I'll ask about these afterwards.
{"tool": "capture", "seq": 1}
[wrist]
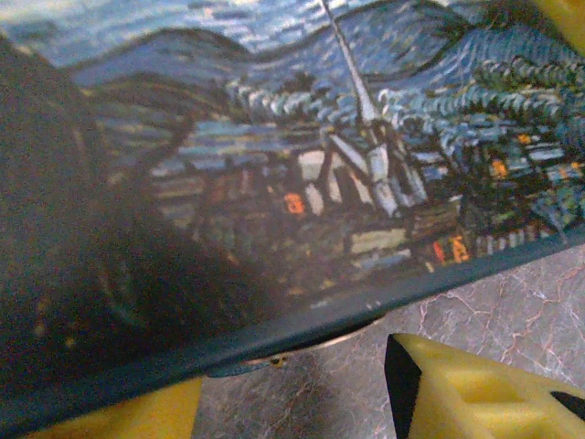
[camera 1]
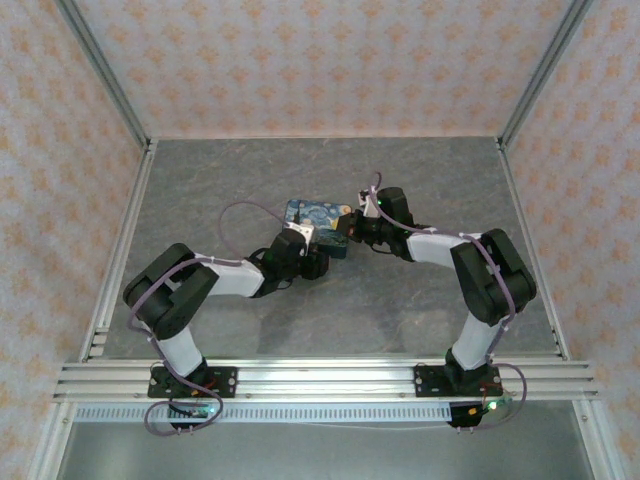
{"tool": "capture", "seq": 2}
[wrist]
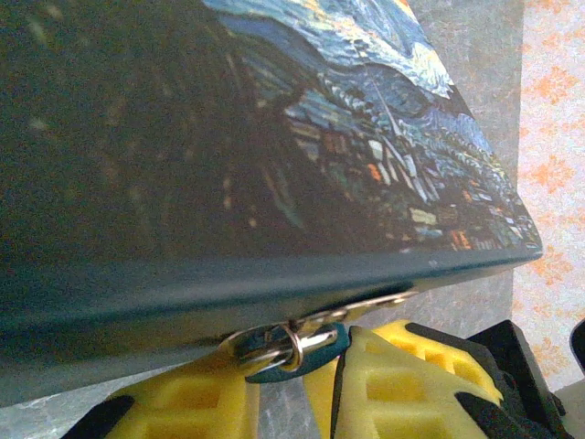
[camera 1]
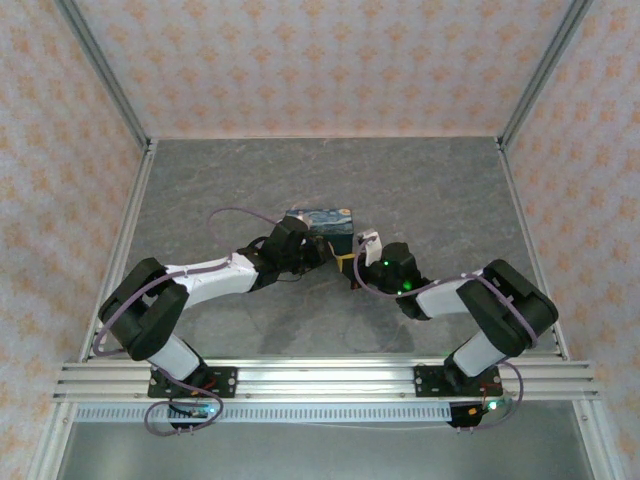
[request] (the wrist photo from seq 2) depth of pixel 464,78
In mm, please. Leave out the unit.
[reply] 381
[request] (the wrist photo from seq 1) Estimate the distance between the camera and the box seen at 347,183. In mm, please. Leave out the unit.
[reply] 45
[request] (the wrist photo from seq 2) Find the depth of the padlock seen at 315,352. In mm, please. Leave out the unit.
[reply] 76
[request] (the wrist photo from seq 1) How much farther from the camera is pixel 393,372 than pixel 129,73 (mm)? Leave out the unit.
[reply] 47
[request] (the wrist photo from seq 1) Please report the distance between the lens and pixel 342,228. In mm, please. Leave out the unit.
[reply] 43
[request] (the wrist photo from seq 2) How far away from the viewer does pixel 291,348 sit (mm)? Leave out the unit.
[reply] 68
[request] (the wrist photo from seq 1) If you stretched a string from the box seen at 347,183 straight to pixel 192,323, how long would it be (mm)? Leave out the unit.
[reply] 25
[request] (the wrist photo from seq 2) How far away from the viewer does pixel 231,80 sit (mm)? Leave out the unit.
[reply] 54
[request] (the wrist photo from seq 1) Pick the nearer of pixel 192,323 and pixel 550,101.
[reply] pixel 192,323
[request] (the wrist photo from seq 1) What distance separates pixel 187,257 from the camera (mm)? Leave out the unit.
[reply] 36
